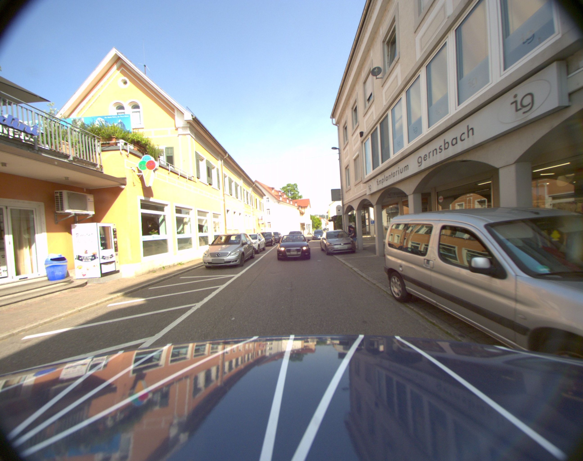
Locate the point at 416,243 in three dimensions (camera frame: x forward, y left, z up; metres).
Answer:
(3.74, -2.27, -0.19)

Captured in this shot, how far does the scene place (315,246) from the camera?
20679mm

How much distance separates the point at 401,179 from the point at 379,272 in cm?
342

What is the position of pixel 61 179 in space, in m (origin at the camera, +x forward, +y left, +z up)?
(5.91, 6.68, 1.54)

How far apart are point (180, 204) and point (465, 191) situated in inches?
571

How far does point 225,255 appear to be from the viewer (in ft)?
29.1

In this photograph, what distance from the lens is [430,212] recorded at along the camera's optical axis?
12107 mm

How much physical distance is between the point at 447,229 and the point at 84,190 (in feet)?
35.1

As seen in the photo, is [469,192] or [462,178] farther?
[469,192]

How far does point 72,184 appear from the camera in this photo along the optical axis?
6426mm

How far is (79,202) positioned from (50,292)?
283 cm

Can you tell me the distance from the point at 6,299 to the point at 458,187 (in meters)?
15.0

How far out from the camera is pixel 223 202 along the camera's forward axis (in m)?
17.3

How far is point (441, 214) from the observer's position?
996 cm

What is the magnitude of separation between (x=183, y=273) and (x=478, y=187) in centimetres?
1290

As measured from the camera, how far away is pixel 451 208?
33.5 ft

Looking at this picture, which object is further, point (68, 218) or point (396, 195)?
point (396, 195)

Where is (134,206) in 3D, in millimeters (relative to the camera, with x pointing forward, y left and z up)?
(7914, 6113, 1014)

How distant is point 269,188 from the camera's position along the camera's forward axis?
53802 millimetres

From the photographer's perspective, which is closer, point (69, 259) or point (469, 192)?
point (69, 259)

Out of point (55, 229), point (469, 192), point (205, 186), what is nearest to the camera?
point (55, 229)

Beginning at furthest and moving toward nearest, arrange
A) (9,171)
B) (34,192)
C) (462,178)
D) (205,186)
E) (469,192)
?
(205,186)
(469,192)
(462,178)
(34,192)
(9,171)

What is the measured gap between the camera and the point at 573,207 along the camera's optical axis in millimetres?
9733
